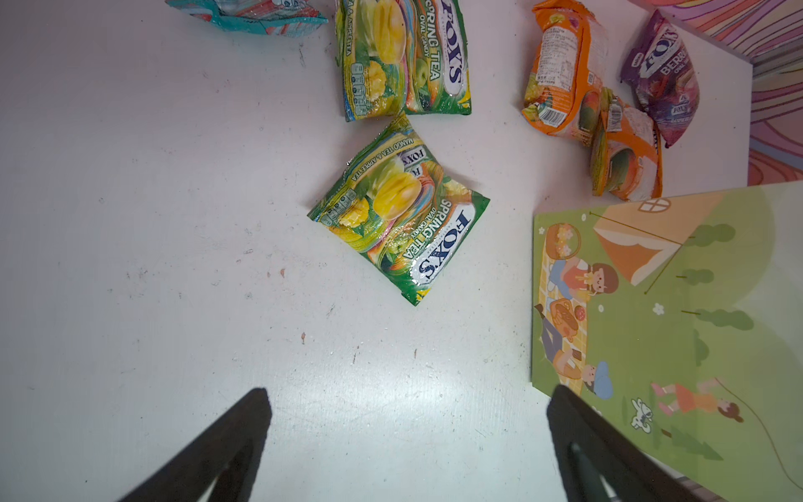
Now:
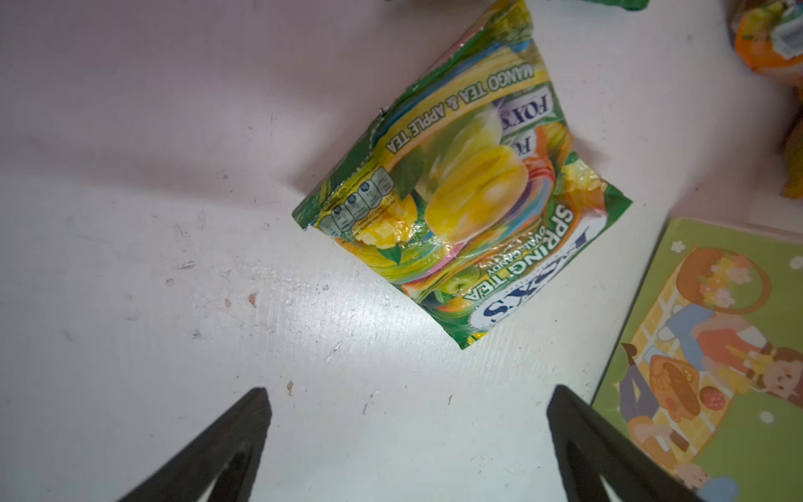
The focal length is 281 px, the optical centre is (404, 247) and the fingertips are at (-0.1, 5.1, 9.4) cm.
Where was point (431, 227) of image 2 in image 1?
[376, 212]
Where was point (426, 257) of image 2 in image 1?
[377, 229]
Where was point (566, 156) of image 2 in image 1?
[441, 176]
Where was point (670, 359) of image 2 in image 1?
[557, 300]
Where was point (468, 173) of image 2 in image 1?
[391, 185]
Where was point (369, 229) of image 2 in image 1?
[346, 217]
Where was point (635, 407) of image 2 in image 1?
[553, 347]
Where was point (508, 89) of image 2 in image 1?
[403, 148]
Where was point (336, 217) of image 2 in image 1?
[329, 214]
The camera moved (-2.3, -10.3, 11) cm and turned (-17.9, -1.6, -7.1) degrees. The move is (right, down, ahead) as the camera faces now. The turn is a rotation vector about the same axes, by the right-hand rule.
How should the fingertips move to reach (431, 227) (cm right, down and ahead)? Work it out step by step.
Match in image 1: (376, 212)
Lens distortion: small
Corrected for the turn = (376, 212) rotated by (17.9, 1.6, 7.1) degrees = (392, 113)
Shift in y = 113 - 227 = -114 px
Pixels from centre = 113 - 247 = -134 px
Depth = (focal length * move down - pixels from centre * move ahead) / shift = (281 * (-10.3) - (-134) * 11) / (-114) = (-2894.3 - (-1474)) / (-114) = -1420.3 / (-114) = 12.5 cm
Right of the camera = (x - centre x) * depth / focal length = (431 - 404) * 12.5 / 281 = 1.2 cm
Down from the camera = (y - centre y) * depth / focal length = (227 - 247) * 12.5 / 281 = -0.9 cm
Offset = (right, down, depth) - fingertips = (1.2, -0.9, 12.5) - (-0.1, 5.1, 9.4) = (1.3, -6.0, 3.1) cm
Between the fingers? no
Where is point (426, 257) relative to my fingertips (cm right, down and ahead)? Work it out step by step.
Match in image 1: (377, 229)
Lens distortion: small
Corrected for the turn = (377, 229) rotated by (17.9, 1.6, 7.1) degrees = (392, 133)
Shift in y = 133 - 257 = -124 px
Pixels from centre = 133 - 247 = -114 px
Depth = (focal length * move down - pixels from centre * move ahead) / shift = (281 * (-10.3) - (-114) * 11) / (-124) = (-2894.3 - (-1254)) / (-124) = -1640.3 / (-124) = 13.2 cm
Right of the camera = (x - centre x) * depth / focal length = (426 - 404) * 13.2 / 281 = 1.0 cm
Down from the camera = (y - centre y) * depth / focal length = (257 - 247) * 13.2 / 281 = 0.5 cm
Offset = (right, down, depth) - fingertips = (1.0, 0.5, 13.2) - (-0.1, 5.1, 9.4) = (1.1, -4.6, 3.8) cm
Between the fingers? no
